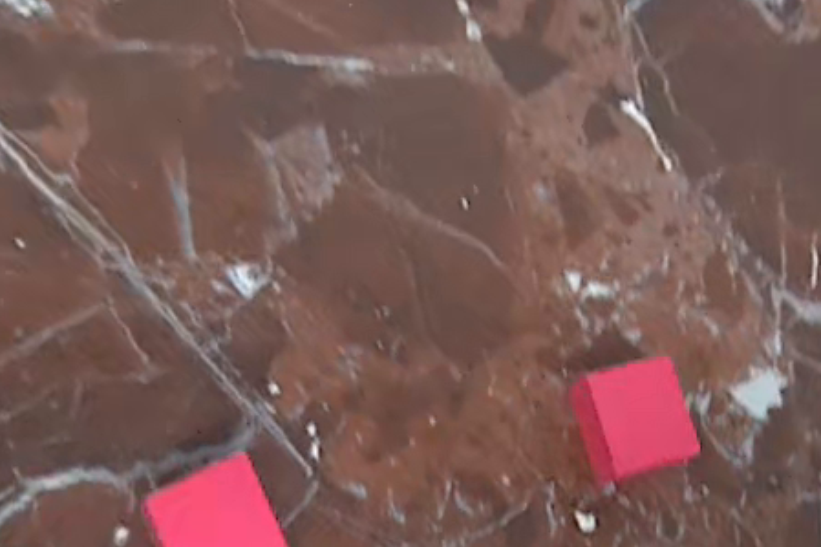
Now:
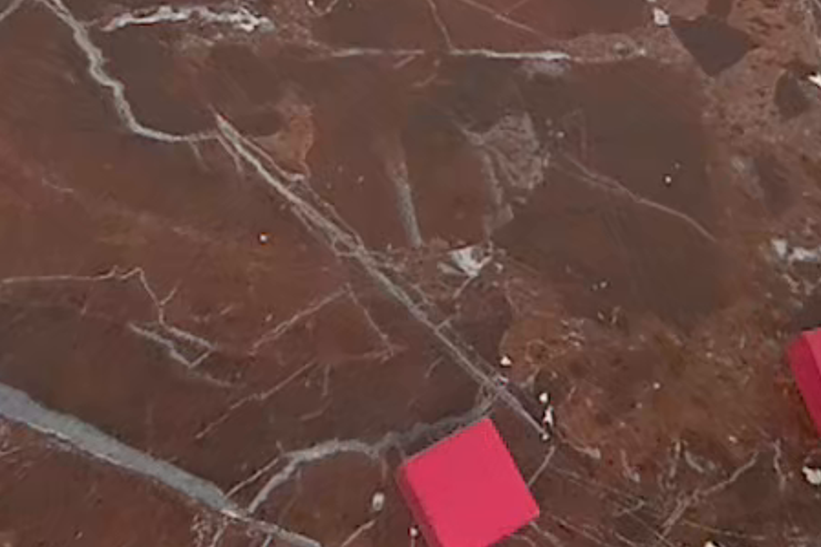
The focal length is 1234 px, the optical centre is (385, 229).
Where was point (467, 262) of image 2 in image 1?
[242, 280]
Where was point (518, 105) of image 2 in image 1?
[313, 114]
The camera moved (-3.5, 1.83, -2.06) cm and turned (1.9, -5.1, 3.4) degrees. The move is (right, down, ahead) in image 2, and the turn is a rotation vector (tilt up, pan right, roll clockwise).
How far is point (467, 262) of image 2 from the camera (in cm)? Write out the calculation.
In image 1: (242, 280)
Lens distortion: small
With the camera's turn undone = (242, 280) rotated by (-1.9, 5.1, -3.4) degrees = (357, 326)
Parallax in x = 357 − 467 = -110 px
Pixels from centre = 357 − 385 = -28 px
Depth = (focal length × move right − pixels from centre × move ahead) ÷ parallax = (1234 × (-3.5) − (-28) × (-2.06)) ÷ (-110) = (-4319 − 57.68) ÷ (-110) = -4376.68 ÷ (-110) = 39.8 cm
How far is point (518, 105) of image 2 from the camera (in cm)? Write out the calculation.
In image 1: (313, 114)
Lens distortion: small, but non-square pixels can throw off triangulation
Estimated depth ≈ 42.2 cm
